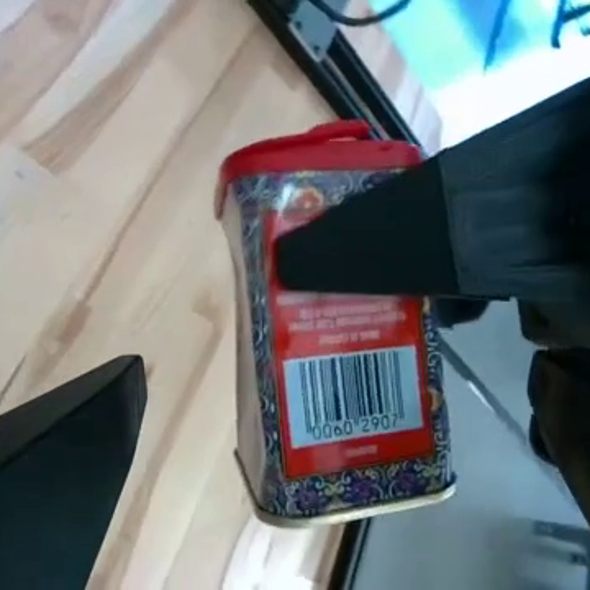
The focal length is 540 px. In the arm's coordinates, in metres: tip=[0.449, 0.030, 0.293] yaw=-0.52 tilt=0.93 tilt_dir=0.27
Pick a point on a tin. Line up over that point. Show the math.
Tin: at (344, 335)
Going straight down, the gripper lands at: (331, 383)
Error right in the picture ~ 0.001 m
Error up in the picture ~ 0.010 m
Picture right, in the arm's axes = (cos(yaw), sin(yaw)) = (cos(-0.52), sin(-0.52)) = (0.868, -0.497)
Picture up, in the arm's axes = (-sin(yaw), cos(yaw)) = (0.497, 0.868)
Move = error right * picture right + error up * picture up = 0.001 * (0.868, -0.497) + 0.010 * (0.497, 0.868) = (0.006, 0.008) m
New position = tip + move = (0.449, 0.030) + (0.006, 0.008) = (0.455, 0.038) m
Distance to move = sqrt(0.006**2 + 0.008**2) = 0.010 m
Lined up to begin with (within 0.02 m)? 0.010 < 0.02, so yes
